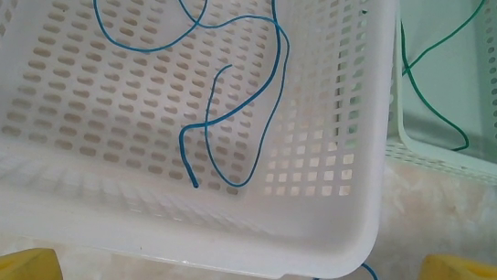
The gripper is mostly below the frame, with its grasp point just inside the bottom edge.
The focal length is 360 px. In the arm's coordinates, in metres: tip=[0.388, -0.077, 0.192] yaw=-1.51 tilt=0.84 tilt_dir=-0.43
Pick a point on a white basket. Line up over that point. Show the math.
White basket: pixel (226, 236)
Spot straight below the gripper: (162, 255)
Gap right in the picture ≈ 0.031 m
Gap up in the picture ≈ 0.008 m
Picture right, in the arm's axes = (cos(yaw), sin(yaw)) = (cos(-1.51), sin(-1.51)) = (0.061, -0.998)
Picture up, in the arm's axes = (-sin(yaw), cos(yaw)) = (0.998, 0.061)
Move = gap right * picture right + gap up * picture up = 0.031 * (0.061, -0.998) + 0.008 * (0.998, 0.061) = (0.010, -0.030) m
New position = tip + move = (0.388, -0.077) + (0.010, -0.030) = (0.398, -0.107) m
Distance to move = sqrt(0.010^2 + (-0.030)^2) = 0.032 m
Already lined up (within 0.02 m)? 0.032 >= 0.02, so no
